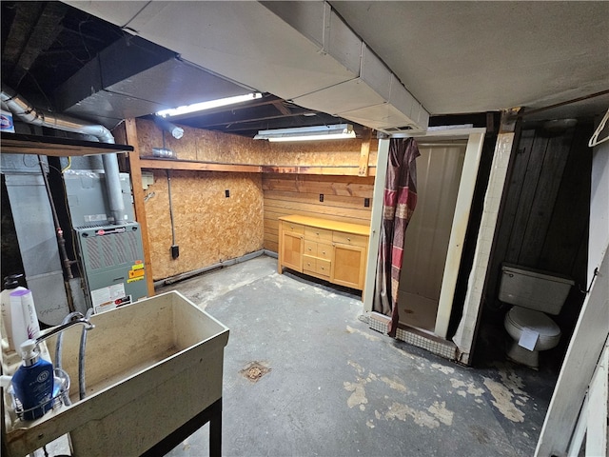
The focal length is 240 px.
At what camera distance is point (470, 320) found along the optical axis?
203 centimetres

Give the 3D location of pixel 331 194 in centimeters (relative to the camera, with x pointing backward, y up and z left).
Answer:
(-377, 53, -42)

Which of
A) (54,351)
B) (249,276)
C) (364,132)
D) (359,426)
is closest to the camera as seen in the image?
(54,351)

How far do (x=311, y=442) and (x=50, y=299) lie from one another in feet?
7.96

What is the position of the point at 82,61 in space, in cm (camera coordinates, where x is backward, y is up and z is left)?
(-169, 117, 156)

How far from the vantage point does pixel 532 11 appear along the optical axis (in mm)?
763

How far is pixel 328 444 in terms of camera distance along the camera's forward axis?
1.45 m

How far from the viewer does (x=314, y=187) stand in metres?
3.93

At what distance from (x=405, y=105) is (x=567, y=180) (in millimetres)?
1924

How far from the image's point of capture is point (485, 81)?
1281 mm

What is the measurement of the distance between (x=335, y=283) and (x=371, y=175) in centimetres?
154

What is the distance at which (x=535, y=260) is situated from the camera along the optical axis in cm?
235

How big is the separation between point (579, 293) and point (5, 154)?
4850 millimetres

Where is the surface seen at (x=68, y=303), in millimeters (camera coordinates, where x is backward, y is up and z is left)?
(-2195, -680, 2154)

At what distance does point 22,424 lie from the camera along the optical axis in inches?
24.1

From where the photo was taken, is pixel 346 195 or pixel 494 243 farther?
pixel 346 195

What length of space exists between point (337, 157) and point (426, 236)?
1630 mm

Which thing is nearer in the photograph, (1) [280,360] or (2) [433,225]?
(1) [280,360]

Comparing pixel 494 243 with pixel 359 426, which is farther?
pixel 494 243

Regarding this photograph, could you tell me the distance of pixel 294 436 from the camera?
1.49 m

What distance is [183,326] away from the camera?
1.26m

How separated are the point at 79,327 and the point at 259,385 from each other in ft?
4.29

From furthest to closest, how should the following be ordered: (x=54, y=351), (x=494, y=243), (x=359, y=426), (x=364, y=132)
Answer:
(x=364, y=132) → (x=494, y=243) → (x=359, y=426) → (x=54, y=351)
